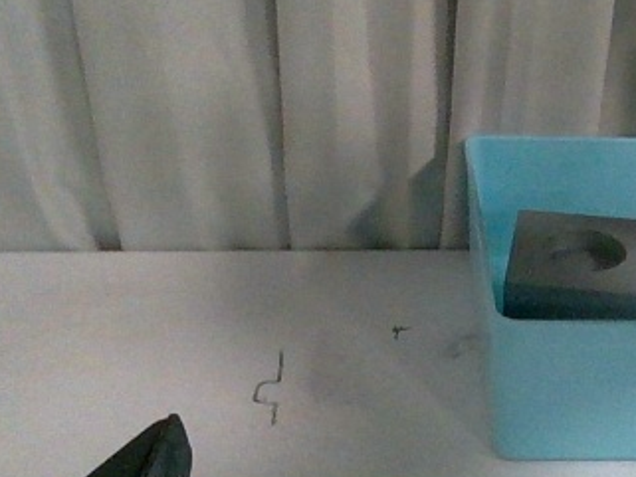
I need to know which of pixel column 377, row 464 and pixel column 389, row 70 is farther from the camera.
pixel column 389, row 70
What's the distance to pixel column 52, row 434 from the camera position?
0.481 meters
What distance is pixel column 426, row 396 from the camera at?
0.484 meters
